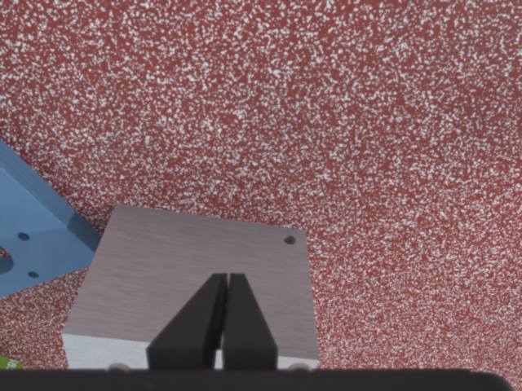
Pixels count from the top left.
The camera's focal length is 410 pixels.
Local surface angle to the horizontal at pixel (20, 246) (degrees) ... 0 deg
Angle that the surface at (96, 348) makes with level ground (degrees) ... 0 deg
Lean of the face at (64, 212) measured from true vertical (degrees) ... 0 deg
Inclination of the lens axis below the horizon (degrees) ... 50 deg
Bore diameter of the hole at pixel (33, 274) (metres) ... 0.007 m
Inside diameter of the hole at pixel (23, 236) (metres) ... 0.007 m
